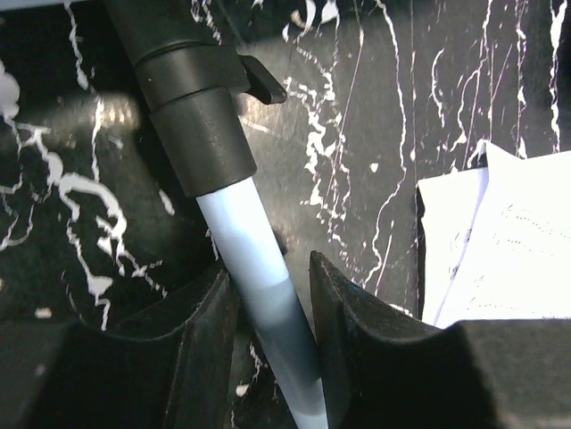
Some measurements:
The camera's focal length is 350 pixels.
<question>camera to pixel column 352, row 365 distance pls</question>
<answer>Approximately 68 millimeters.</answer>
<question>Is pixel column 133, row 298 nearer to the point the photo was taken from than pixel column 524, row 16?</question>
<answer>Yes.</answer>
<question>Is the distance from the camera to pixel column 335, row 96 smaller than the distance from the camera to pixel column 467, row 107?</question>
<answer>Yes.</answer>
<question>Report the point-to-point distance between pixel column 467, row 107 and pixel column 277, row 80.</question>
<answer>Approximately 121 millimeters.</answer>
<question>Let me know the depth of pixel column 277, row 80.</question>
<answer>Approximately 147 millimeters.</answer>
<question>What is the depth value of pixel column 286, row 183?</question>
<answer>Approximately 157 millimeters.</answer>
